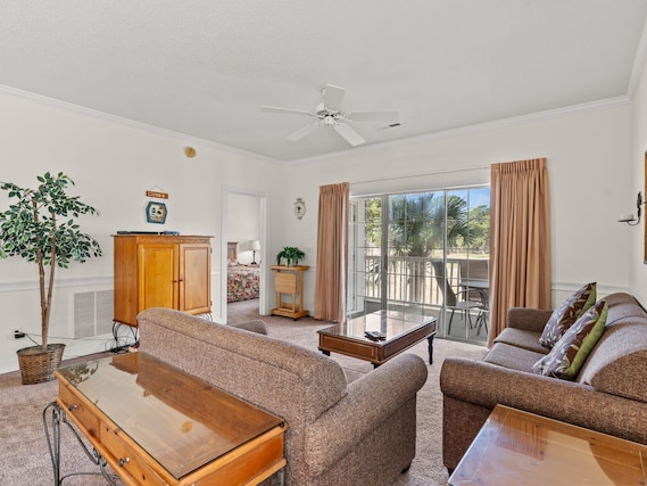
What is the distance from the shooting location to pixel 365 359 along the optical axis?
2892mm

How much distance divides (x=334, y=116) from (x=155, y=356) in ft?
8.27

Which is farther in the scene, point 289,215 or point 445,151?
point 289,215

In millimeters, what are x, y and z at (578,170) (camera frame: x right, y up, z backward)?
(2737, 782, -3626)

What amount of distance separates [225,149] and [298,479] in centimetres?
484

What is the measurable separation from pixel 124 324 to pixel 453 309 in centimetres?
405

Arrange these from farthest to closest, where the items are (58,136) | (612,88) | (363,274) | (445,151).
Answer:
(363,274) > (445,151) > (58,136) > (612,88)

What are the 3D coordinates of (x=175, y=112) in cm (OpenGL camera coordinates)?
(-165, 147, -398)

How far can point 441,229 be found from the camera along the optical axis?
15.2 feet

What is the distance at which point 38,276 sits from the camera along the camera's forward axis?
3.71 meters

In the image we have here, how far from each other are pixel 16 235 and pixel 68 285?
0.89 meters

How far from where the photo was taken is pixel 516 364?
2.28 meters

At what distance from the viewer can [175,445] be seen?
110cm

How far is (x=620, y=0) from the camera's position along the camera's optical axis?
2.02 m

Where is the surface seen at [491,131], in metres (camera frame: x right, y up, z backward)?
(2.07, 1.37, -4.19)

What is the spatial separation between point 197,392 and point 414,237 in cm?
395

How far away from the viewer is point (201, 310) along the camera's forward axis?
4.35 m

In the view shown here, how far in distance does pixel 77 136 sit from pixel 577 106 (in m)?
5.39

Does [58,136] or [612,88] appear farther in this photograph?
[58,136]

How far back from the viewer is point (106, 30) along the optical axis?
2.48 m

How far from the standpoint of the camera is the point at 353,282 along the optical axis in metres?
5.70

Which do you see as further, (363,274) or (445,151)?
(363,274)

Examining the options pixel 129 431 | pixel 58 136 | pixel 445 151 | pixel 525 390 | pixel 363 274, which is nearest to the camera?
pixel 129 431
